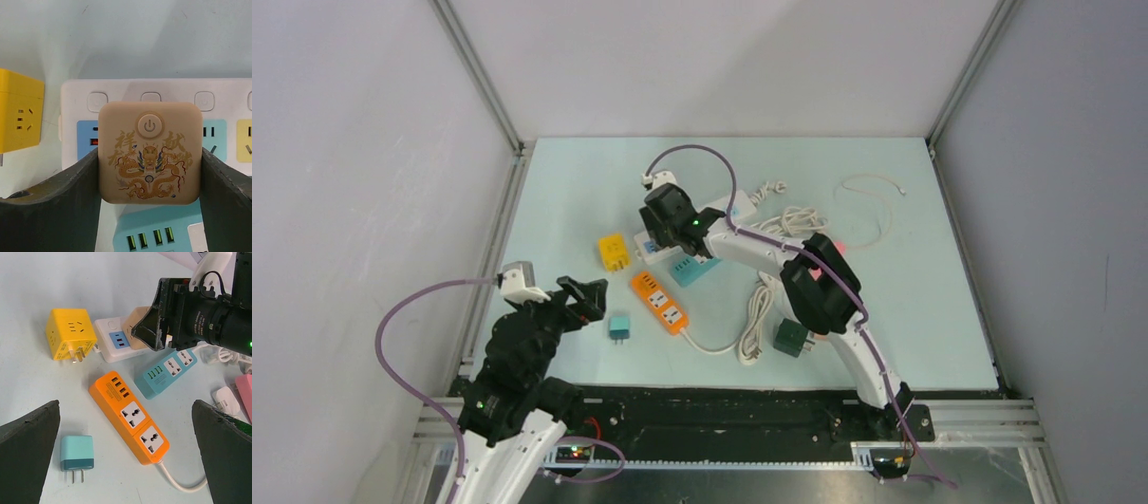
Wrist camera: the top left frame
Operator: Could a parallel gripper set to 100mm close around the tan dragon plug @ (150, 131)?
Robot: Yes.
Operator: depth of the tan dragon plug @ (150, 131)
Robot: 11.7cm.
